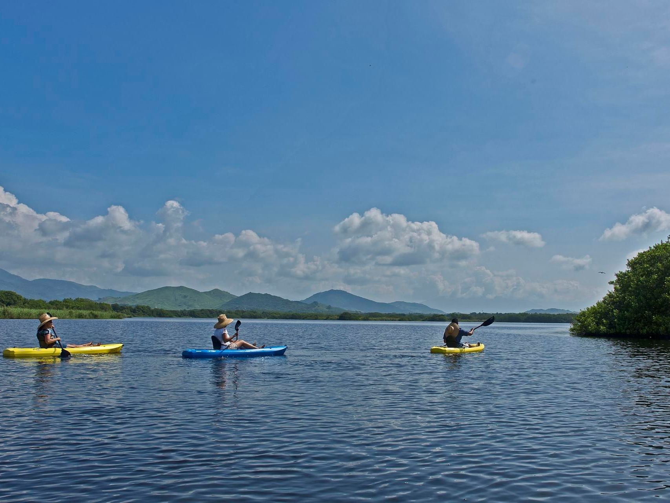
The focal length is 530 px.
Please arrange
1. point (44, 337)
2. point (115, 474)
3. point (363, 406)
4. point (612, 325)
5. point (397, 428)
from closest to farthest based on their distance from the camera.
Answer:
point (115, 474) → point (397, 428) → point (363, 406) → point (44, 337) → point (612, 325)

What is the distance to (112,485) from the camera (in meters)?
10.9

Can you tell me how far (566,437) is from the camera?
598 inches

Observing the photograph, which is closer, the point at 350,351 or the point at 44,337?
the point at 44,337

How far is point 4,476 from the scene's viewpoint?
11328 millimetres

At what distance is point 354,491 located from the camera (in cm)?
1054

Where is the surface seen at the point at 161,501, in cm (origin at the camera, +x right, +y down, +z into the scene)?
(-322, 465, 995)

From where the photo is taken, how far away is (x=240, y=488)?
10711 millimetres

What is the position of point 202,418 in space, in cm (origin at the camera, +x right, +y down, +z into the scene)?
(-433, 546, 1750)

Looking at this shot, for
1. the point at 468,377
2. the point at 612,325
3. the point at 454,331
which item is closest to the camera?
the point at 468,377

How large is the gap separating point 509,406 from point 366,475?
10414 mm

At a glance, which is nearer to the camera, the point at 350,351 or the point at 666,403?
the point at 666,403

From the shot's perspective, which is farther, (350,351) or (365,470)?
(350,351)

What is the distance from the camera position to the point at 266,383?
25828mm

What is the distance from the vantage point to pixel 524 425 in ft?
55.1

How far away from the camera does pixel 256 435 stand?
15219 mm

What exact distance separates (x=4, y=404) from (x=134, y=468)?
10.5 m

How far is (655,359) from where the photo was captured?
39.5 meters

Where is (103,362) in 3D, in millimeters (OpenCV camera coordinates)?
(-14960, 7151, 34500)

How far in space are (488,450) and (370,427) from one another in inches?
149

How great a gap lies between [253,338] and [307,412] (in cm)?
5209

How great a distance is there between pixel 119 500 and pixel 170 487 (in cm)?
105

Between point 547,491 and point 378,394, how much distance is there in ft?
39.8
